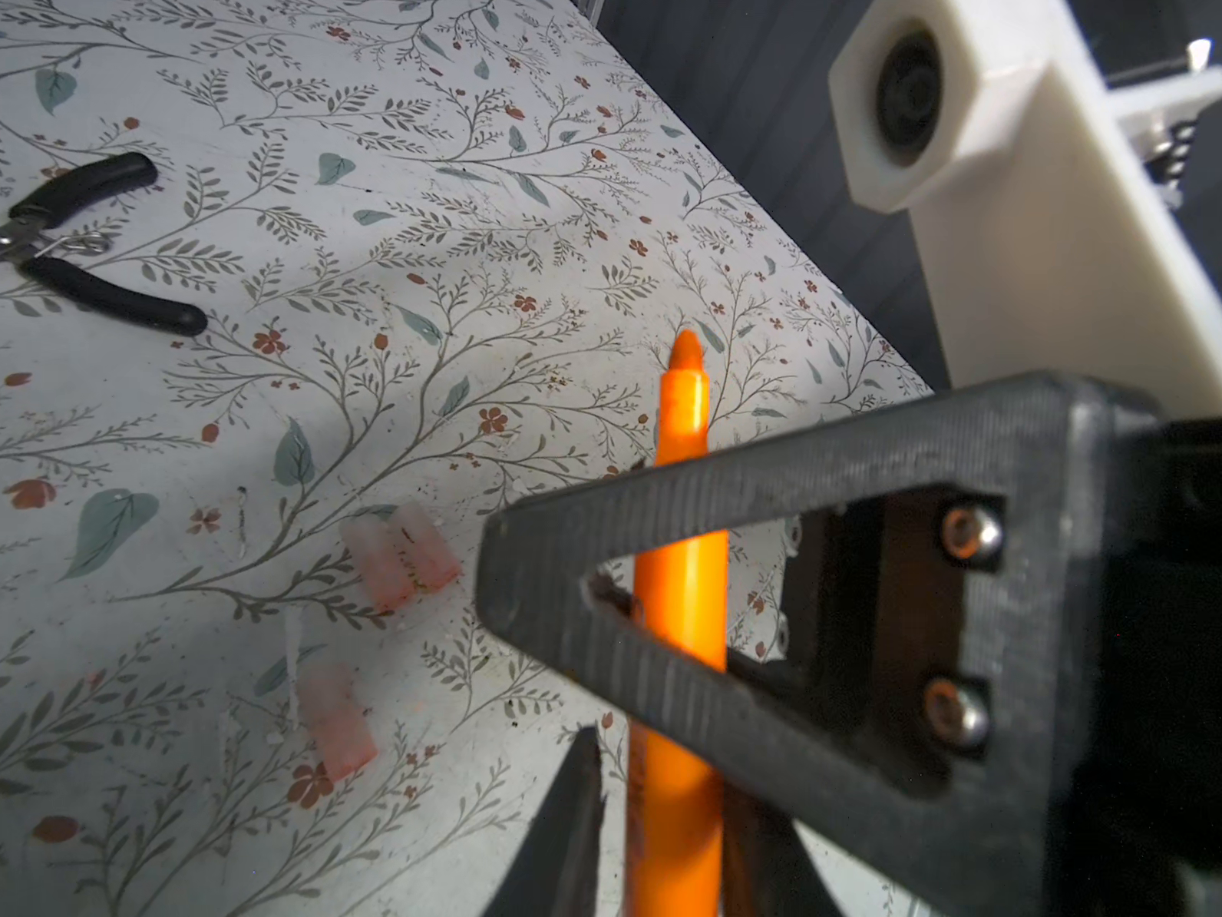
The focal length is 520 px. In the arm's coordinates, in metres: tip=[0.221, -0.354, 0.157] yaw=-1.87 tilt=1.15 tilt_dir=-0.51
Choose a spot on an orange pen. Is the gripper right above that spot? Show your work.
Orange pen: pixel (674, 793)
Spot straight below the gripper: (653, 755)
Offset right in the picture ≈ -0.003 m
Offset up in the picture ≈ -0.006 m
Picture right, in the arm's axes = (cos(yaw), sin(yaw)) = (cos(-1.87), sin(-1.87)) = (-0.295, -0.956)
Picture up, in the arm's axes = (-sin(yaw), cos(yaw)) = (0.956, -0.295)
Move = offset right × picture right + offset up × picture up = -0.003 × (-0.295, -0.956) + (-0.006) × (0.956, -0.295) = (-0.005, 0.005) m
Target = tip + move = (0.221, -0.354) + (-0.005, 0.005) = (0.216, -0.349) m
Length of the move = √((-0.005)² + 0.005²) = 0.007 m
Lined up (within 0.02 m)? 0.007 < 0.02, so yes
